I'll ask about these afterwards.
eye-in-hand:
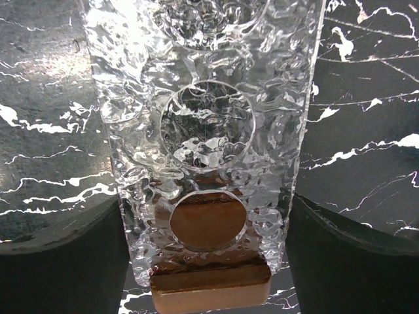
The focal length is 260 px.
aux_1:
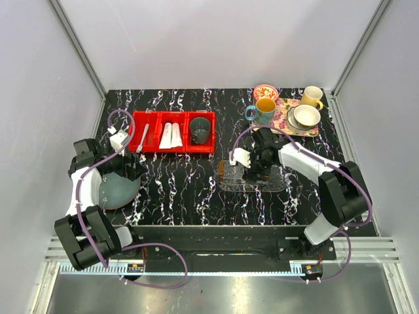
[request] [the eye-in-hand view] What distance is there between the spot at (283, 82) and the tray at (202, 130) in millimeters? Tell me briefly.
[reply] That's roughly 32 millimetres.
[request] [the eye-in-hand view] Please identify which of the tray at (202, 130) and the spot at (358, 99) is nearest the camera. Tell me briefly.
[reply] The tray at (202, 130) is closer to the camera.
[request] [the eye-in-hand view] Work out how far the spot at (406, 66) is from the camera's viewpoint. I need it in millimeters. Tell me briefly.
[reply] 169 millimetres, roughly.
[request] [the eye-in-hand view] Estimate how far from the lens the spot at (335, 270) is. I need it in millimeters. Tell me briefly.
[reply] It's roughly 81 millimetres from the lens.
